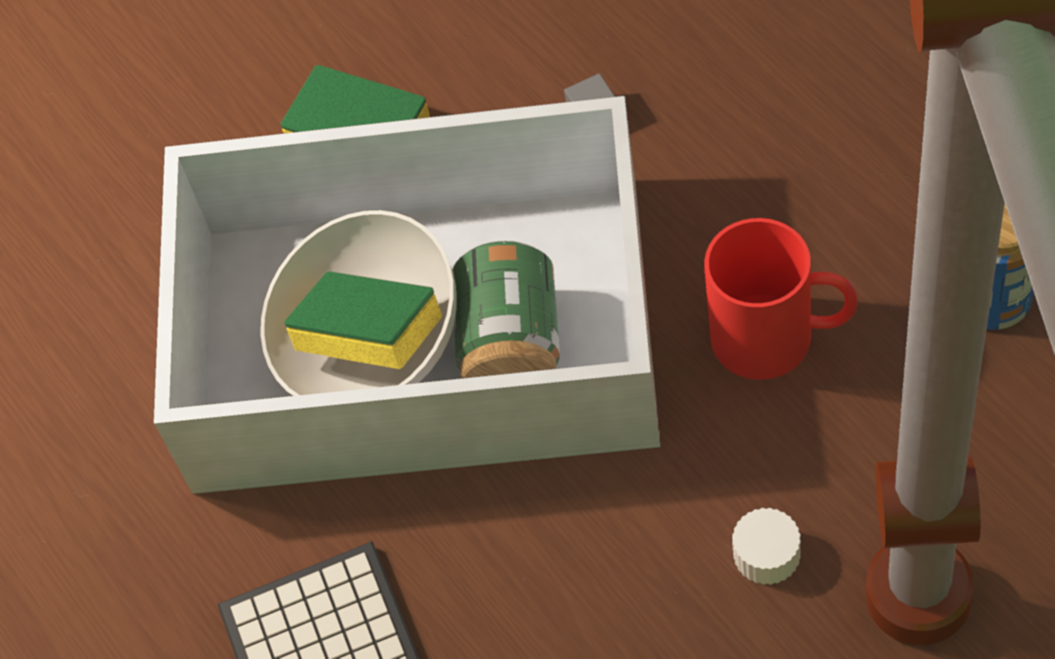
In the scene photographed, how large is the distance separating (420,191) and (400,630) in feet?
1.292

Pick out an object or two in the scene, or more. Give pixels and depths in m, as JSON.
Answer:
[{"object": "cap", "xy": [766, 546], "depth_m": 1.673}, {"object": "mug", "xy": [764, 277], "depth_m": 1.793}]

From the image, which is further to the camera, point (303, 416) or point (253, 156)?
point (253, 156)

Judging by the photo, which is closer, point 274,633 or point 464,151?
point 274,633

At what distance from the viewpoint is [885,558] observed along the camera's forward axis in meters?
1.650

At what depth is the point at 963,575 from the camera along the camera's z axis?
163.6 centimetres

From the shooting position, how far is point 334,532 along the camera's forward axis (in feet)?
5.751

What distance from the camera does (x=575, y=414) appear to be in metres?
1.707

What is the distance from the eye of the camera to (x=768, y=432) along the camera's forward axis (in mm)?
1755

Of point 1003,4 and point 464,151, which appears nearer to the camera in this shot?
point 1003,4

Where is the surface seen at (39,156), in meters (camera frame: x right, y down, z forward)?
(-0.438, -0.155, 1.981)

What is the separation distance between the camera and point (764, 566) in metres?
1.665

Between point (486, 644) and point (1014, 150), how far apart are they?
2.603 feet

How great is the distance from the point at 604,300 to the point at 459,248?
0.137 m

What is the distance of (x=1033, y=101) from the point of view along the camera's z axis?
3.285 ft

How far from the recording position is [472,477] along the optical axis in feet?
5.789

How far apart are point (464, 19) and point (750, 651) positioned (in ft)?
2.189

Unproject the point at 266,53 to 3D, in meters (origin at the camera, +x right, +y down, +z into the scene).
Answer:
(-0.238, -0.252, 2.013)
